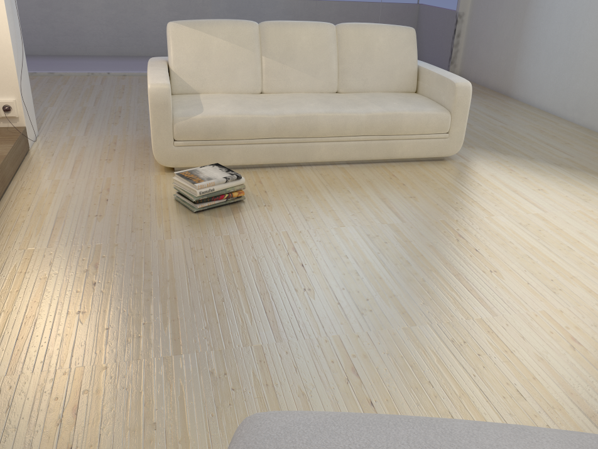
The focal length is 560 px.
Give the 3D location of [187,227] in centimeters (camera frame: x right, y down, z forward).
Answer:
(-57, 1, 287)

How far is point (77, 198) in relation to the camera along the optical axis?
314 cm

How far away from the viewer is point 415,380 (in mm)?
1886

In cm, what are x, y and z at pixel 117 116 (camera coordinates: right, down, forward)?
(-152, -90, 469)

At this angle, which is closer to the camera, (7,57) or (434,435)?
(434,435)

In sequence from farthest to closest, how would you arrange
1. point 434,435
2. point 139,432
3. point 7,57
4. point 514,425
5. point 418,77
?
point 418,77, point 7,57, point 139,432, point 514,425, point 434,435

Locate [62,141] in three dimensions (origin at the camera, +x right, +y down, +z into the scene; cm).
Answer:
(-170, -60, 404)

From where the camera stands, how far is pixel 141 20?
704 cm

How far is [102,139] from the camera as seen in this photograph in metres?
4.11

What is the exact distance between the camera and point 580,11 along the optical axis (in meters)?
5.04

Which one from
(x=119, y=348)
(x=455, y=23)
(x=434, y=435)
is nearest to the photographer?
(x=434, y=435)

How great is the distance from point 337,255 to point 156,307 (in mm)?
890

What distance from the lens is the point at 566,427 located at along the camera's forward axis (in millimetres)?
1716

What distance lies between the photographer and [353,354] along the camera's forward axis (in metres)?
1.99

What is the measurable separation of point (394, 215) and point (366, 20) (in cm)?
424

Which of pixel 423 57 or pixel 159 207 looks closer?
pixel 159 207

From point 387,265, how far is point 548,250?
88 centimetres

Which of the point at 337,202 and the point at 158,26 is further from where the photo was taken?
the point at 158,26

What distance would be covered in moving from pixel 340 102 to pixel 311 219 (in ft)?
3.91

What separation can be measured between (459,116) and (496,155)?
547 millimetres

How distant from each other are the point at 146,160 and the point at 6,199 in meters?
0.93

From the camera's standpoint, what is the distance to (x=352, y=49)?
412cm

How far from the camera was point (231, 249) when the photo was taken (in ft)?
8.76
